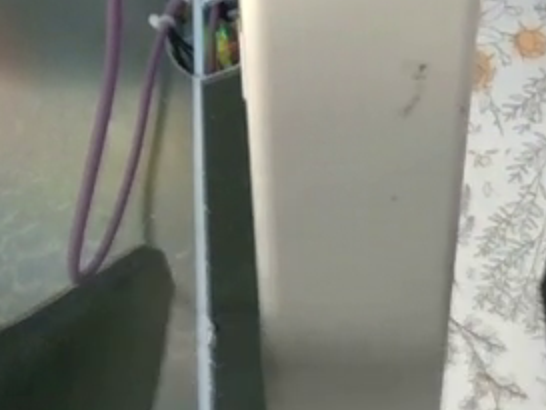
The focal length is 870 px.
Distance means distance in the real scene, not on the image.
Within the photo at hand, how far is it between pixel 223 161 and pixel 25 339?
462 mm

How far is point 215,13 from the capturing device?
1.987ft

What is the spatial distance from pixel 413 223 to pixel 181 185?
0.469 meters

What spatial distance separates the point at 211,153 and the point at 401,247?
1.496 ft

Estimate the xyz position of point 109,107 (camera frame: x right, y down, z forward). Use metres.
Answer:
(-0.112, -0.069, 0.610)

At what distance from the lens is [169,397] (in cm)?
53.9

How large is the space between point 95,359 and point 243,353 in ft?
1.358

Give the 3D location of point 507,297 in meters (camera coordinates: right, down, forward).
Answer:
(0.124, 0.048, 0.449)

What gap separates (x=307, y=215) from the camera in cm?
11.6

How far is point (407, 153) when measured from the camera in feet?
0.361

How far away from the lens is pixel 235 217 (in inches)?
21.49

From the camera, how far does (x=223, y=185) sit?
1.830 ft

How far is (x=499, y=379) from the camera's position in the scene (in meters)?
0.442

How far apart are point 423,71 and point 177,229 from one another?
0.477 meters

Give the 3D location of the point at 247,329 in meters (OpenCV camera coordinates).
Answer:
(-0.014, 0.073, 0.522)

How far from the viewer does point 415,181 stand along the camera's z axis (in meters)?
0.113

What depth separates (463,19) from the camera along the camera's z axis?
9.9 centimetres

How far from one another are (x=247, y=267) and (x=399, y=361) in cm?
40.1
